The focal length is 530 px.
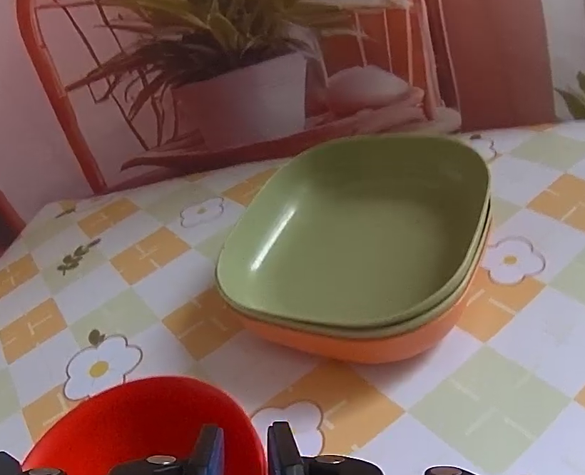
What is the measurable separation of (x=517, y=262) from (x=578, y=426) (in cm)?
11.6

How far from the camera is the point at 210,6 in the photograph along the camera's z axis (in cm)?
48.9

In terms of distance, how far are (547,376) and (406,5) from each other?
397 millimetres

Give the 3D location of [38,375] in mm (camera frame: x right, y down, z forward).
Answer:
(-175, 92, 329)

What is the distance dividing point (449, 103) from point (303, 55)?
166mm

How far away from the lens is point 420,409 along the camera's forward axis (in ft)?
0.777

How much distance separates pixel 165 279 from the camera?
0.381 meters

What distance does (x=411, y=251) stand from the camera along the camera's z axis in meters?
0.295

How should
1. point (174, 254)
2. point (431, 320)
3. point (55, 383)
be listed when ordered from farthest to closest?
1. point (174, 254)
2. point (55, 383)
3. point (431, 320)

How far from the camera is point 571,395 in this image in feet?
0.710

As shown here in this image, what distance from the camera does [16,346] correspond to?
1.194 feet

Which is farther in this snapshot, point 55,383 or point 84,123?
point 84,123

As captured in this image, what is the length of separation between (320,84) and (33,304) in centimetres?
35.7

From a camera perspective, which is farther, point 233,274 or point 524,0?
point 524,0

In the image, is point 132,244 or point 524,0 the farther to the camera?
point 524,0

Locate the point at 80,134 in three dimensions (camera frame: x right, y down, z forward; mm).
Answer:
(-235, -122, 563)

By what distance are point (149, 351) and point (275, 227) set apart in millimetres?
111

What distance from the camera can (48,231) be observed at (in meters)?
0.519

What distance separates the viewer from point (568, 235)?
0.304 m

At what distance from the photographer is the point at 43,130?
55.1 centimetres

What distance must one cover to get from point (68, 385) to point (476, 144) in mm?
363

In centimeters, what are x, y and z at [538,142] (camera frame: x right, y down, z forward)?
(20.3, -8.2, 40.3)

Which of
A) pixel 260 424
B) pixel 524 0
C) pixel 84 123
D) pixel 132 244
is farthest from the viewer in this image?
pixel 84 123
